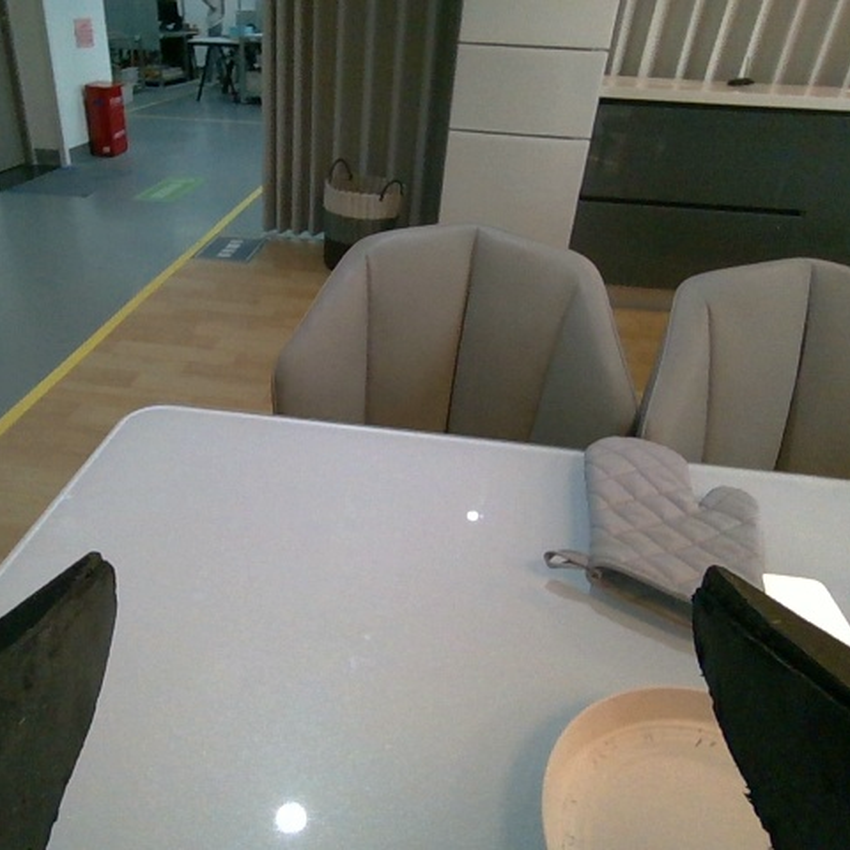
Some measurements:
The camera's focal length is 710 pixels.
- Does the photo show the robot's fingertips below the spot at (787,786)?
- No.
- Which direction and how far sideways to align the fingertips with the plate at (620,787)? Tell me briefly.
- Approximately 16.6 centimetres to the right.
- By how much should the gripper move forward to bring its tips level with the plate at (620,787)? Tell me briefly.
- Close to 18.6 centimetres.
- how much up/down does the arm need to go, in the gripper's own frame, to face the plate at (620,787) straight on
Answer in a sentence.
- Nudge it 33.2 centimetres down.
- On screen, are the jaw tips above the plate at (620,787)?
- Yes.
